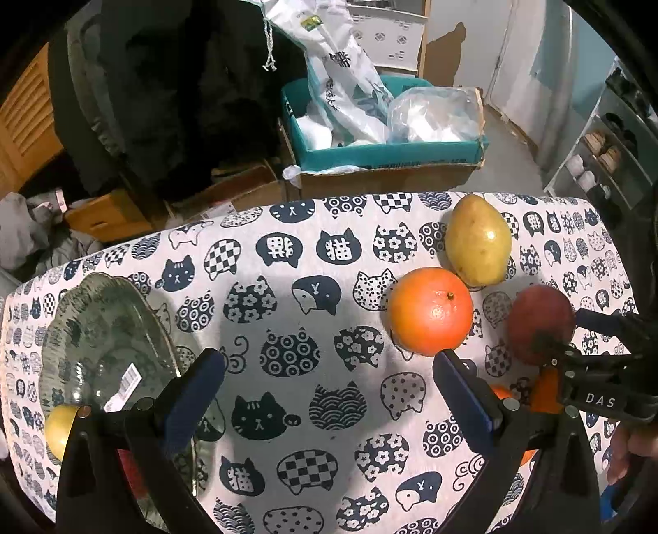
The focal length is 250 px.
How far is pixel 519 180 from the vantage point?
0.864m

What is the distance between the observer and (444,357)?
9.7cm

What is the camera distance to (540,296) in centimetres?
15.5

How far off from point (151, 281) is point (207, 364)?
0.169 metres

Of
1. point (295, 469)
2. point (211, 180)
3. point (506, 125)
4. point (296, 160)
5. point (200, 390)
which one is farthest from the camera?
point (506, 125)

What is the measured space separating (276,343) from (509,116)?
6.223 feet

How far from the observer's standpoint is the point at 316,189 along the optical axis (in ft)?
1.232

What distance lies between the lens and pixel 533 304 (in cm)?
15.8

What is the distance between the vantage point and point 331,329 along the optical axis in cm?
18.4

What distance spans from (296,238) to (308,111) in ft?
1.090

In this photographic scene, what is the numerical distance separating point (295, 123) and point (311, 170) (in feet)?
0.287

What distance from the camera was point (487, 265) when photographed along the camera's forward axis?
6.89 inches

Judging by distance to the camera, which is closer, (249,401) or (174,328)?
(249,401)

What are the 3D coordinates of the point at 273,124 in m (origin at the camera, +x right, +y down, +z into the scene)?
(-0.110, -0.310, 0.438)

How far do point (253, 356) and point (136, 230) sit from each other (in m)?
0.728

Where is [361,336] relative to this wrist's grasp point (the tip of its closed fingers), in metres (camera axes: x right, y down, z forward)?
(0.026, 0.010, 0.057)

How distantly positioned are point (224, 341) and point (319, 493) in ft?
0.432

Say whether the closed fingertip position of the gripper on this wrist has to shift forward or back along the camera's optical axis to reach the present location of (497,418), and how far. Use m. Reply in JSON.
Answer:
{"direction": "back", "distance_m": 0.074}

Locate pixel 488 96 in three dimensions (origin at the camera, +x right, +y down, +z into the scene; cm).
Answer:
(111.3, -124.8, 112.9)

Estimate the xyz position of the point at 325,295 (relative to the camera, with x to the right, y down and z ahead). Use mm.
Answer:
(-1, 14, 199)

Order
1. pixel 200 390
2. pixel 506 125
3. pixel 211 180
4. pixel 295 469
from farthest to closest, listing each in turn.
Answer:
pixel 506 125 > pixel 211 180 > pixel 295 469 > pixel 200 390

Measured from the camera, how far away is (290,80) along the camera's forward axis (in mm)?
385

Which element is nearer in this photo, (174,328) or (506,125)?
(174,328)

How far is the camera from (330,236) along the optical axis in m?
0.219

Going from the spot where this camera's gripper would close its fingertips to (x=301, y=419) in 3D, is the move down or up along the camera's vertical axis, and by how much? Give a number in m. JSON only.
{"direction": "down", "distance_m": 0.062}

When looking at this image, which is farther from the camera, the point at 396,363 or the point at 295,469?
the point at 396,363

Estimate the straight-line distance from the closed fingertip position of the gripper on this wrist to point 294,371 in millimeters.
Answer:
51
